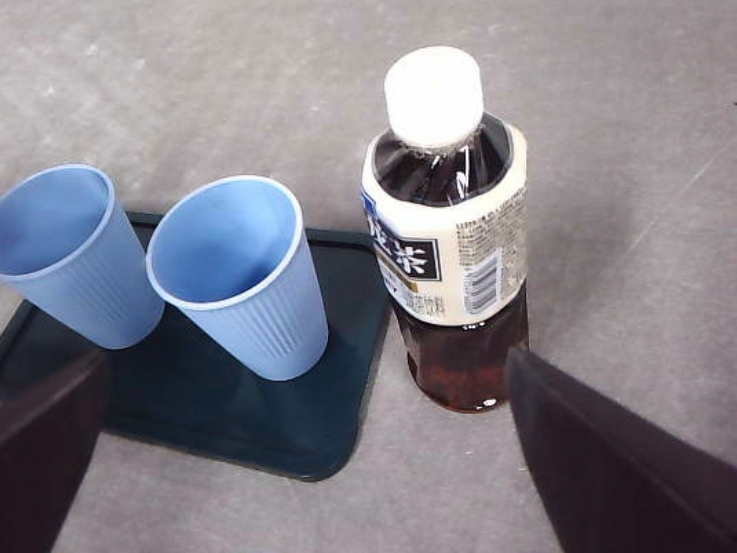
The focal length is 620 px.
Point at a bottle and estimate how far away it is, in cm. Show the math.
Location: (444, 174)
Edge pixels: (370, 230), (525, 229)
Size in pixels = √((525 − 370)² + (230 − 229)²) = 155 px
Real size ≈ 5.7 cm
Depth = focal length × real size / size in pixels = 620 × 5.7 / 155 = 22.8 cm
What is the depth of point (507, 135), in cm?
22.1
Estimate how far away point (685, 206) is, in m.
0.381
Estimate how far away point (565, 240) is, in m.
0.387
